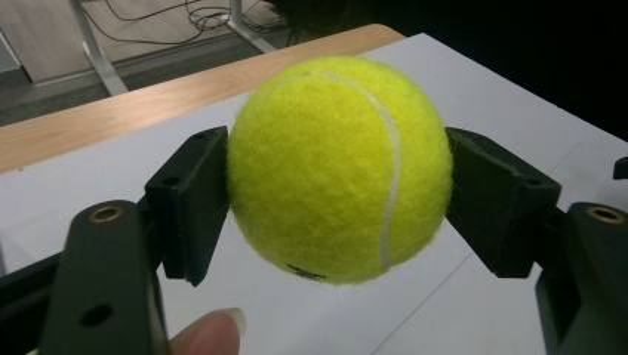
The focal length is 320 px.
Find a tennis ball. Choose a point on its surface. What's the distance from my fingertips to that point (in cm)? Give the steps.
Where the fingertips would meet: pixel (328, 163), depth: about 10.8 cm
Tennis ball: pixel (338, 156), depth: about 8.0 cm
Ahead = object depth - fingertip depth = 8.0 - 10.8 = -2.8 cm
Right of the fingertips: about 0.1 cm
Down from the fingertips: about -0.1 cm
Straight-line distance = sqrt(ahead^2 + right^2 + down^2) = sqrt((-2.8)^2 + 0.1^2 + (-0.1)^2) = 2.8 cm
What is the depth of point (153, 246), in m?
0.076
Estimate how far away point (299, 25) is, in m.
1.967
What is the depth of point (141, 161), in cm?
30.6
